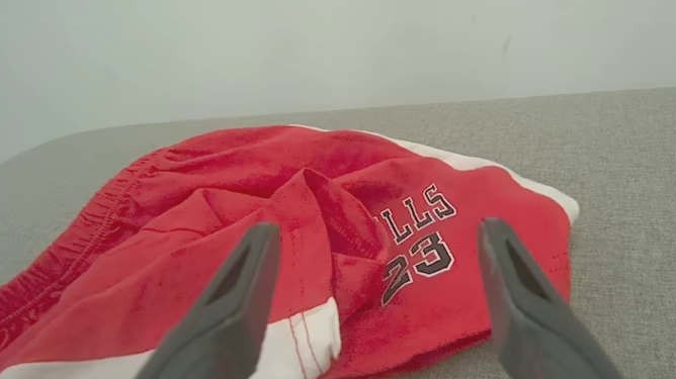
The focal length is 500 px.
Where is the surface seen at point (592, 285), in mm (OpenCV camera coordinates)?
(109, 41, 199)

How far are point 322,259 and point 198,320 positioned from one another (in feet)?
0.403

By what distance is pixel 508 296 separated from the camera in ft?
0.278

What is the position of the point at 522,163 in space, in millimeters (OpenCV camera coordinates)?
(114, -17, 299)

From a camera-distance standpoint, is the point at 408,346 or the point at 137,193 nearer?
the point at 408,346

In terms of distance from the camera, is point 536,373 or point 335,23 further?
point 335,23

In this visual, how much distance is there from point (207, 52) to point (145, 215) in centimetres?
48.4

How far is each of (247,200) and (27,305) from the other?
111 mm

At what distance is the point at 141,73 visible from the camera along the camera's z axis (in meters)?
0.768

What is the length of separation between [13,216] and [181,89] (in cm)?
36.7

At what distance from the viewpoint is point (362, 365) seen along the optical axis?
0.597 feet

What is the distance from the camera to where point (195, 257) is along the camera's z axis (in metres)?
0.216

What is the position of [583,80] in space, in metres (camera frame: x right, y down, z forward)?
(0.272, -0.122, 0.531)

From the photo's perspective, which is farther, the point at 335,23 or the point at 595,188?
the point at 335,23

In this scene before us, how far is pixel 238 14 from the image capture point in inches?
26.00

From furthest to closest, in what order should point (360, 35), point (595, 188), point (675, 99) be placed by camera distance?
point (360, 35) → point (675, 99) → point (595, 188)

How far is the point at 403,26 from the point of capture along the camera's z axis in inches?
23.01

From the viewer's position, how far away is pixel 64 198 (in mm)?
432

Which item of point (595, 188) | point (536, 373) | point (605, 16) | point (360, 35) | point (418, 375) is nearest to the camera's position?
point (536, 373)

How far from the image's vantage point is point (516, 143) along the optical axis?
0.325m

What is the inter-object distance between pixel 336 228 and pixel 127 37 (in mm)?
630

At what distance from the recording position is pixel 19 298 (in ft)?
0.808
